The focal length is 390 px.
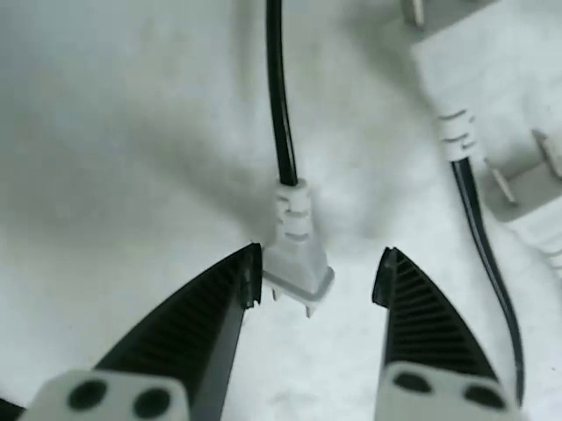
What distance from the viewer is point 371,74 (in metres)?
0.10

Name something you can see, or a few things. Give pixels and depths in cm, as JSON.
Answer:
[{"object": "desk", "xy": [105, 132], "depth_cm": 10.8}, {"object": "white plug", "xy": [297, 262], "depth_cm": 12.4}]

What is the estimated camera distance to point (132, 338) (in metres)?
0.09

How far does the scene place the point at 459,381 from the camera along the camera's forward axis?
75 millimetres

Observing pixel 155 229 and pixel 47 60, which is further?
pixel 155 229

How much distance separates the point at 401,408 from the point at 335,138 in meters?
0.07

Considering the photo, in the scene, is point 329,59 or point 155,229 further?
point 155,229

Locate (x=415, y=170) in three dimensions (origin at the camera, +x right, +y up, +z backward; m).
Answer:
(0.035, 0.011, -0.111)

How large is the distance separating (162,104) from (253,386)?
0.13 meters

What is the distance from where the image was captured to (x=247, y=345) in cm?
15.7

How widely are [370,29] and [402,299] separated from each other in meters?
0.07

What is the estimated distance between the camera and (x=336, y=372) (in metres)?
0.17

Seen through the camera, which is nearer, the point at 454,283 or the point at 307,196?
the point at 307,196

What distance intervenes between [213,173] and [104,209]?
0.04 metres

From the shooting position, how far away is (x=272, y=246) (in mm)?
125

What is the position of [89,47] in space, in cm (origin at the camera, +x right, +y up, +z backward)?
(-4.9, 4.0, -9.6)

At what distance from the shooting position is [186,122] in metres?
0.11

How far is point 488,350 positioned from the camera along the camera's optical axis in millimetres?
154
